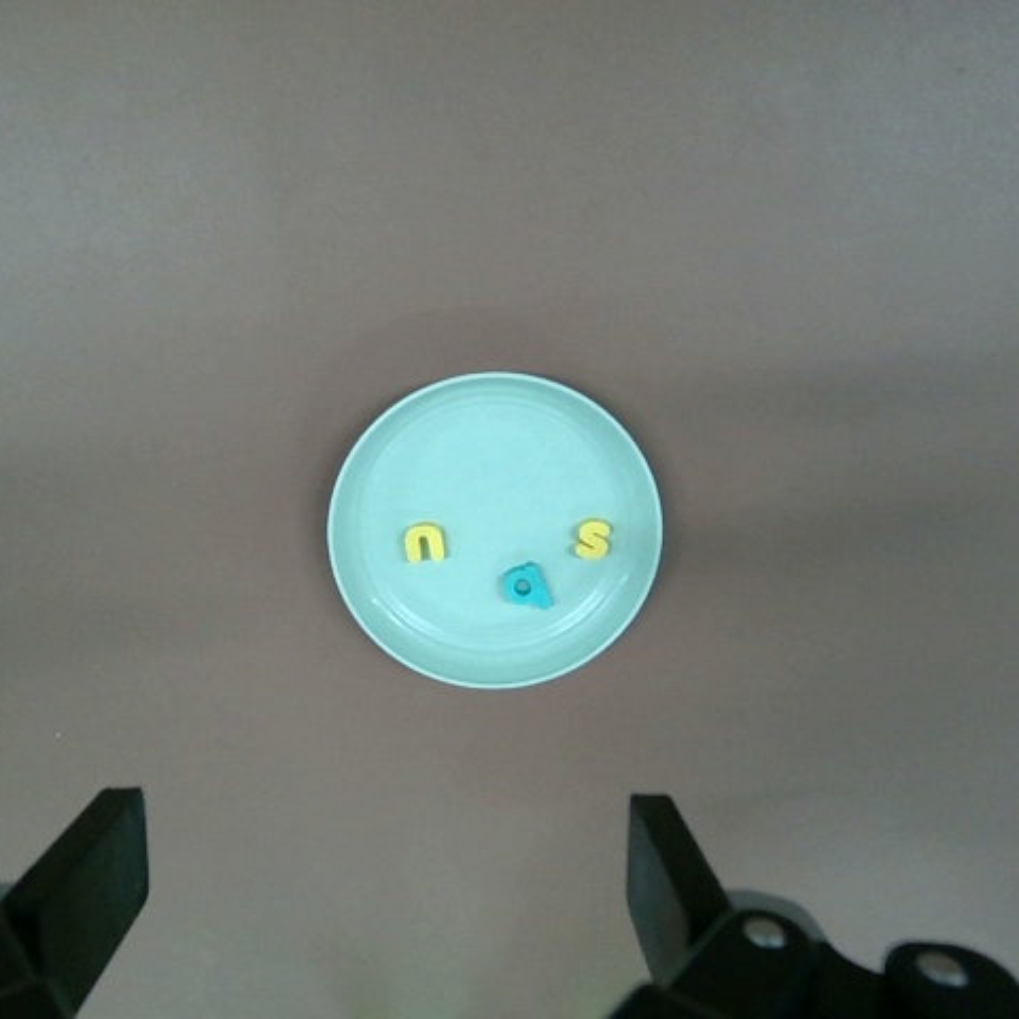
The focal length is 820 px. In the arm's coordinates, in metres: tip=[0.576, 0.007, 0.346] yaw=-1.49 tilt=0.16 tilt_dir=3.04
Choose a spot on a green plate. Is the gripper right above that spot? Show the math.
Green plate: at (400, 457)
Spot straight below the gripper: (440, 458)
Error right in the image ≈ -0.024 m
Error up in the image ≈ 0.002 m
Image right, in the arm's axes = (cos(yaw), sin(yaw)) = (cos(-1.49), sin(-1.49)) = (0.081, -0.997)
Image up, in the arm's axes = (-sin(yaw), cos(yaw)) = (0.997, 0.081)
Move = error right × image right + error up × image up = -0.024 × (0.081, -0.997) + 0.002 × (0.997, 0.081) = (0.000, 0.024) m
Goal = tip + move = (0.576, 0.007) + (0.000, 0.024) = (0.576, 0.031) m
Length of the move = √(0.000² + 0.024²) = 0.024 m
Lined up (within 0.02 m)? 0.024 ≥ 0.02, so no
